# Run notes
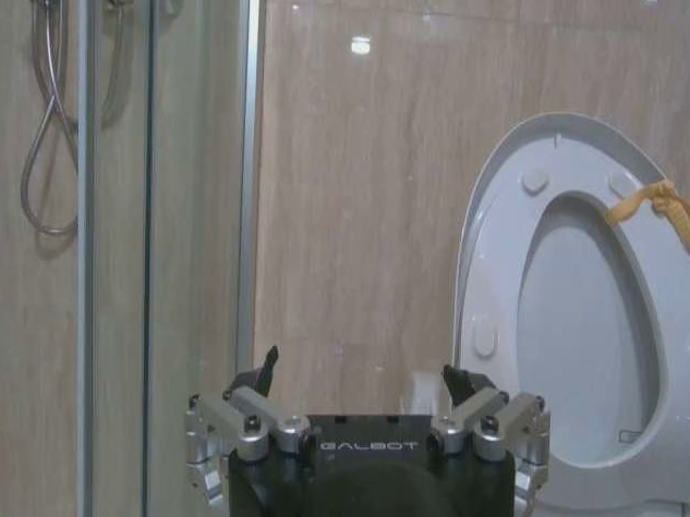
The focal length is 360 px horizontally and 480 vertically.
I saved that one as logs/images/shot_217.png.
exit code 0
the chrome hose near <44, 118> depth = 84 centimetres
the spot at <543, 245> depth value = 58 centimetres
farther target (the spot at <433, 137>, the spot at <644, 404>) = the spot at <433, 137>
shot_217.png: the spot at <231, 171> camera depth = 73 centimetres
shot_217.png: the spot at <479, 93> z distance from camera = 83 centimetres
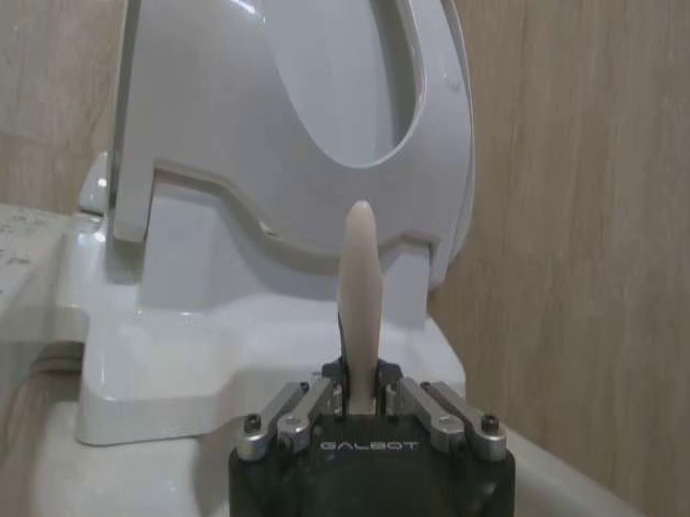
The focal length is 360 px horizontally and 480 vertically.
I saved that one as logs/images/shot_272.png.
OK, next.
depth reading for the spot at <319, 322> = 37 centimetres
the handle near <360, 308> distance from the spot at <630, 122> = 63 centimetres
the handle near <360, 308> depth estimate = 17 centimetres
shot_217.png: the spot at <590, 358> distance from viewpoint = 56 centimetres
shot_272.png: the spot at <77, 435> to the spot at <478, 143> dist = 80 centimetres
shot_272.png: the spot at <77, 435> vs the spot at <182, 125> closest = the spot at <77, 435>
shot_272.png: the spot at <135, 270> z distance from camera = 31 centimetres
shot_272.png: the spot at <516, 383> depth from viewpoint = 66 centimetres
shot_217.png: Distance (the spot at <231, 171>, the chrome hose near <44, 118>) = 50 centimetres
